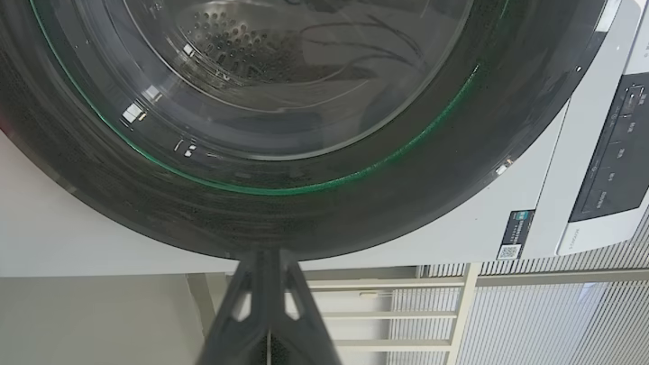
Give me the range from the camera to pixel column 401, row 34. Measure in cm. Approx. 37.6cm.
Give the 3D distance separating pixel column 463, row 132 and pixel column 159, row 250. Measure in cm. Approx. 31.5cm.
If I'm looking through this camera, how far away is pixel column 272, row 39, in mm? Approx. 389mm.
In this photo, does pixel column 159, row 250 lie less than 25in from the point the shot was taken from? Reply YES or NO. YES.
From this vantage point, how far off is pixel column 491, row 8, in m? Approx. 0.341m.
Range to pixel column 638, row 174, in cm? Approx. 41.4cm.
